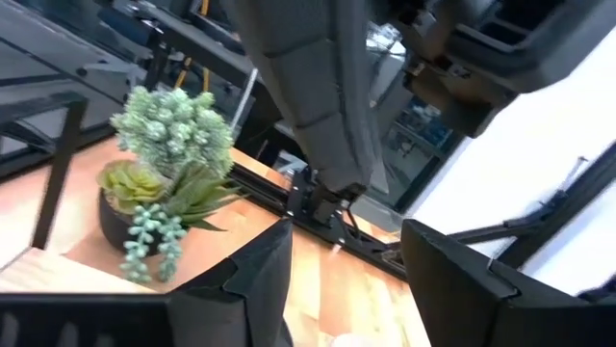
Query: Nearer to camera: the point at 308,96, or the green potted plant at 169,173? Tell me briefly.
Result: I'd say the point at 308,96.
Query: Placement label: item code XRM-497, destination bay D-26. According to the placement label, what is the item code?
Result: The item code on the placement label is XRM-497.
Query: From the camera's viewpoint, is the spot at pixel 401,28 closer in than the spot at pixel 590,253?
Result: Yes
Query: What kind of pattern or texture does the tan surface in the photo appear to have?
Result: A light wood grain
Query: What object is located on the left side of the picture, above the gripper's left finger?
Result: It is a small pot of succulent-like plants.
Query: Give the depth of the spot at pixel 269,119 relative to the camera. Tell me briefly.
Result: The camera is 840 mm from the spot at pixel 269,119.
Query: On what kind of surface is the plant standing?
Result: The plant is standing on a light tan, wood-look surface.
